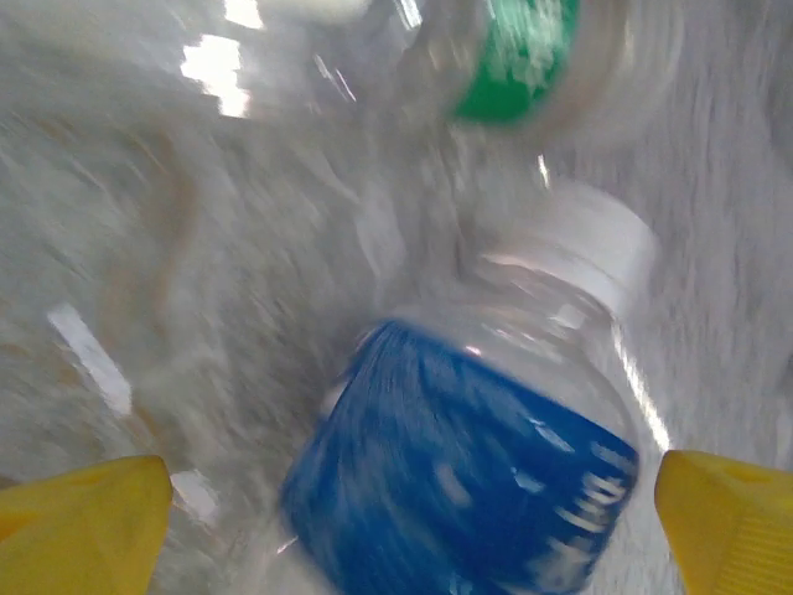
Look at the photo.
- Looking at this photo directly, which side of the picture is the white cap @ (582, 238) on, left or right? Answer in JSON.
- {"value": "right"}
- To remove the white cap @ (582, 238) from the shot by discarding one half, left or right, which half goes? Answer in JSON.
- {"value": "right"}
